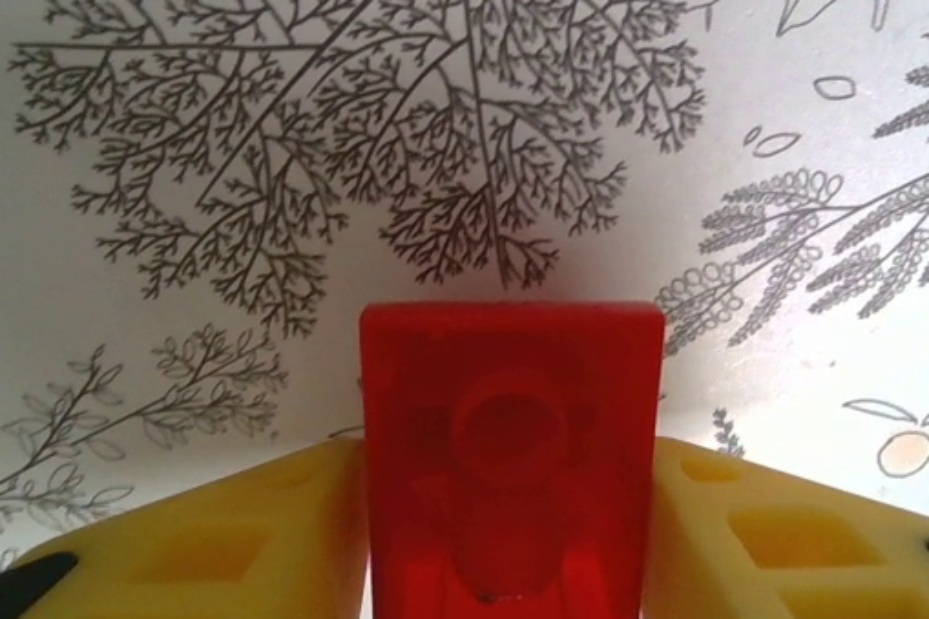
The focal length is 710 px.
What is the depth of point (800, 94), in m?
0.092
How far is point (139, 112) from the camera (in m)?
0.090
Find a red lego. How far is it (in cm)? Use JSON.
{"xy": [510, 413], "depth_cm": 7.7}
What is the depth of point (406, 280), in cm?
9.7
